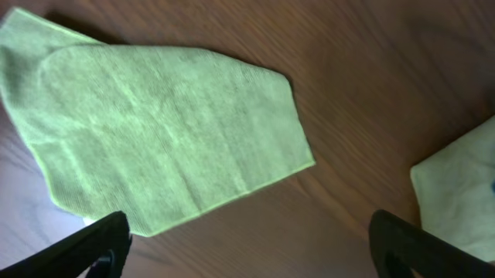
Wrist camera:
(1) Is the cloth at (158, 127) still farther away than 13 centimetres along the line the tool tip is pointing? Reply YES or NO.
Solution: YES
(2) Find the left/right offset of the cloth at (158, 127) relative to the tips of the gripper. (in centimetres)
Solution: 10.1 centimetres to the left.
